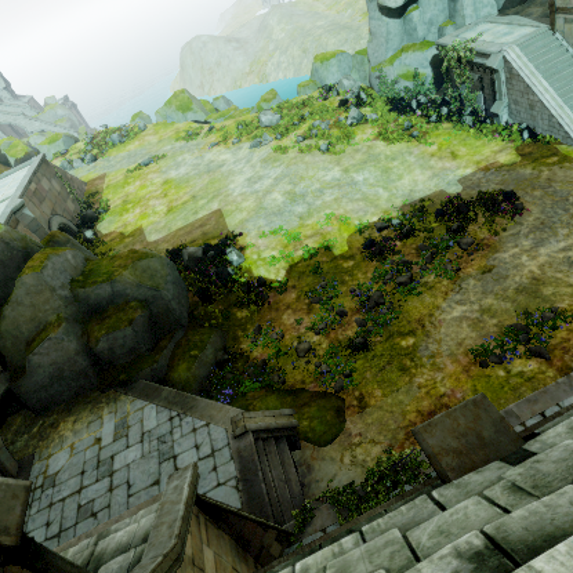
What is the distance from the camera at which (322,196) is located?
22.9m

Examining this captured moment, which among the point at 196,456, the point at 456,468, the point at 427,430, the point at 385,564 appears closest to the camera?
the point at 385,564

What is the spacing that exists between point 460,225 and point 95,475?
53.1 ft

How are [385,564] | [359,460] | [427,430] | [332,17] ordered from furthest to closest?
[332,17] → [359,460] → [427,430] → [385,564]

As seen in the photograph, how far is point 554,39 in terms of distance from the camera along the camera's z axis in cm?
2017

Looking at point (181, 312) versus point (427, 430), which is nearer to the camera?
point (427, 430)

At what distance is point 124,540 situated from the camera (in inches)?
320

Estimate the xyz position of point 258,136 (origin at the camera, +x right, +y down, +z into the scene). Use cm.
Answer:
(-199, -1089, 3072)

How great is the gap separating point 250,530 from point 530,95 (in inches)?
837

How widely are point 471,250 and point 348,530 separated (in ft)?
49.0

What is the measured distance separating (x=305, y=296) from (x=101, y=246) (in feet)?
50.3

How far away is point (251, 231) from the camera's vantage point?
22.1 m

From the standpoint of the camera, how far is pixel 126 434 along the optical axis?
15760 mm

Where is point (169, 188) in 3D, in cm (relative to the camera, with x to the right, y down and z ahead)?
(-821, -696, 3023)

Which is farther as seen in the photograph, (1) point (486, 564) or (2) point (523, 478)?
(2) point (523, 478)

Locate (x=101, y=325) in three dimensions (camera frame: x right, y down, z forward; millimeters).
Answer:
(-7248, 1426, 17396)

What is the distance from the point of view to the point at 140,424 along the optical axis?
1583 centimetres

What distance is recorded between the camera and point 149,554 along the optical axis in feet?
23.0

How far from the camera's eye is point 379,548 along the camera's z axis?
3.73m

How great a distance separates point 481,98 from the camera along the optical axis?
78.8 feet

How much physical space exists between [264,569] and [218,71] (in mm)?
79249

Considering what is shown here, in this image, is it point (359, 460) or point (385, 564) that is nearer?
point (385, 564)

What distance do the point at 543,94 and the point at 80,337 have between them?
22.5m
